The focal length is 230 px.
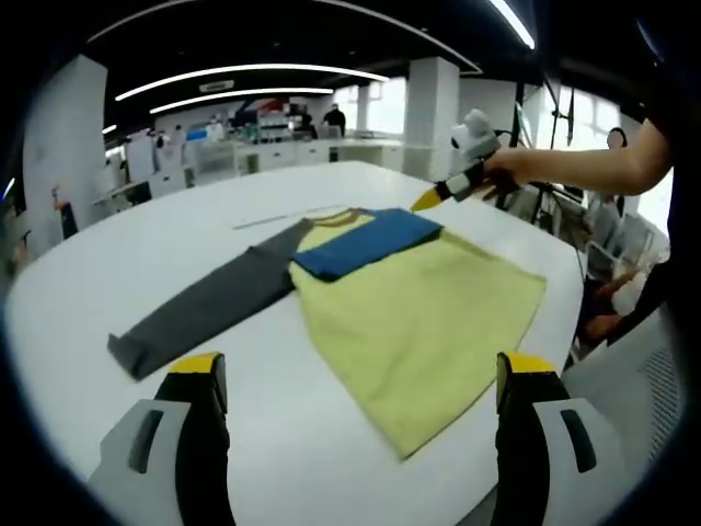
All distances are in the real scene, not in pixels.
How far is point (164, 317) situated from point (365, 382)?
10.37 inches

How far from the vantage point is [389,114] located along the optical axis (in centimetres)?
478.6

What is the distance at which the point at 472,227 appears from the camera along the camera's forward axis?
0.508 meters

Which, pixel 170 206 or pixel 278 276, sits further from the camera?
pixel 170 206

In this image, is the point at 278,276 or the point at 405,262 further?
the point at 405,262

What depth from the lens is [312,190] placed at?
695 millimetres

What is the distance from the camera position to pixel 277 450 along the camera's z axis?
122 mm

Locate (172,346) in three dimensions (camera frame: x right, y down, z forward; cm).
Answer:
(-21.0, 9.9, 18.2)

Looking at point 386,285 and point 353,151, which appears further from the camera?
point 353,151

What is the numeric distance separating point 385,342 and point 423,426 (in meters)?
0.095

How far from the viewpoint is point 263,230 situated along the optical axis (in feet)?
1.454

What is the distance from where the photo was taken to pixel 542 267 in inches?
14.30

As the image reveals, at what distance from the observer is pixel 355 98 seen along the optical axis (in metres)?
5.314

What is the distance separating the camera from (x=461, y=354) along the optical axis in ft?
0.680

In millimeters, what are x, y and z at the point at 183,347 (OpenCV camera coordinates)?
(-194, 98, 186)

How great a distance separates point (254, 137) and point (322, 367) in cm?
579.2

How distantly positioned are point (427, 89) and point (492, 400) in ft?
15.341
